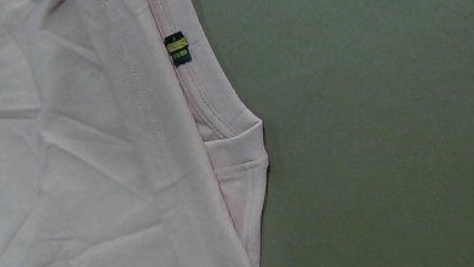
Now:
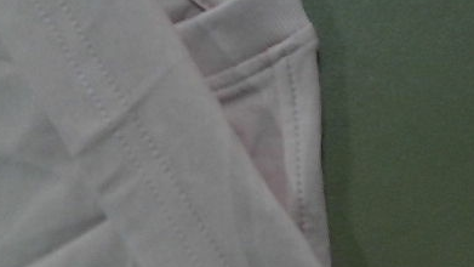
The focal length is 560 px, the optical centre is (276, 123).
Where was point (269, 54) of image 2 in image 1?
[245, 165]
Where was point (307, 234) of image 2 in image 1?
[249, 251]
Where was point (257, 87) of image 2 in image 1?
[237, 178]
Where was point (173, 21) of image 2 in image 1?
[204, 140]
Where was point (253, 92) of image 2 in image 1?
[236, 180]
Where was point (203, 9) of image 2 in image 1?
[219, 137]
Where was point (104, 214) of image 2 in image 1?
[161, 221]
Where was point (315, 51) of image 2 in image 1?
[266, 168]
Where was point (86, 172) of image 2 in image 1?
[156, 201]
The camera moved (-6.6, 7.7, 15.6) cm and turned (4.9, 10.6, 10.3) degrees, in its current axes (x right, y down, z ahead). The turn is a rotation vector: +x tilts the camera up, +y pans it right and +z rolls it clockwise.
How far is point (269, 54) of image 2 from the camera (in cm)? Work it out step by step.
In image 1: (245, 165)
Lens distortion: small
With the camera's turn undone = (245, 165) rotated by (-4.9, -10.6, -10.3) degrees = (151, 230)
Shift in y = 230 − 54 = 176 px
Pixels from centre = 230 − 123 = 107 px
Depth = (focal length × move down − pixels from centre × move ahead) ÷ shift = (560 × 7.7 − 107 × 15.6) ÷ 176 = (4312 − 1669.2) ÷ 176 = 2642.8 ÷ 176 = 15.0 cm
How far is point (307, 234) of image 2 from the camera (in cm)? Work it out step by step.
In image 1: (249, 251)
Lens distortion: small
With the camera's turn undone = (249, 251) rotated by (-4.9, -10.6, -10.3) degrees = (171, 318)
Shift in x = 171 − 307 = -136 px
Pixels from centre = 171 − 276 = -105 px
Depth = (focal length × move right − pixels from centre × move ahead) ÷ shift = (560 × (-6.6) − (-105) × 15.6) ÷ (-136) = (-3696 − (-1638)) ÷ (-136) = -2058 ÷ (-136) = 15.1 cm
